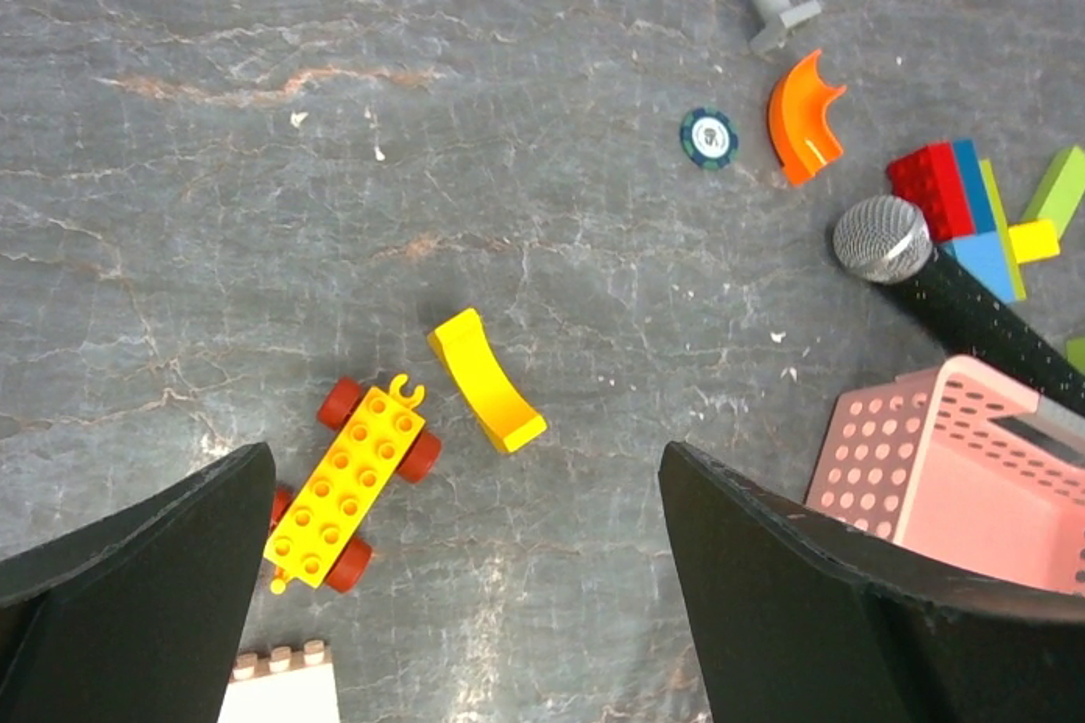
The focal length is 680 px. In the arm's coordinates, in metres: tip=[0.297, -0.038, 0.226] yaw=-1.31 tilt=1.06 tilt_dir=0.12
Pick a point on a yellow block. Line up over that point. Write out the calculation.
Yellow block: pixel (349, 491)
Spot straight below the gripper: (382, 473)
Offset right in the image ≈ -0.016 m
Offset up in the image ≈ -0.008 m
Image right, in the arm's axes = (cos(yaw), sin(yaw)) = (cos(-1.31), sin(-1.31)) = (0.258, -0.966)
Image up, in the arm's axes = (-sin(yaw), cos(yaw)) = (0.966, 0.258)
Move = offset right × image right + offset up × image up = -0.016 × (0.258, -0.966) + (-0.008) × (0.966, 0.258) = (-0.012, 0.013) m
New position = tip + move = (0.297, -0.038) + (-0.012, 0.013) = (0.285, -0.025) m
Distance to move = √((-0.012)² + 0.013²) = 0.018 m
Lined up to begin with (within 0.02 m)? 0.018 < 0.02, so yes
